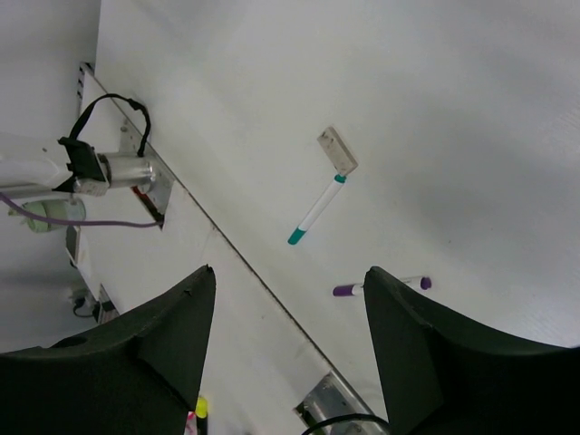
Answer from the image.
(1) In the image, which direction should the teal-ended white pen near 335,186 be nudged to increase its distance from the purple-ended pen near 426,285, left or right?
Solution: Left.
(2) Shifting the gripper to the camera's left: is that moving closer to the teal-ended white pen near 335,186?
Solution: No.
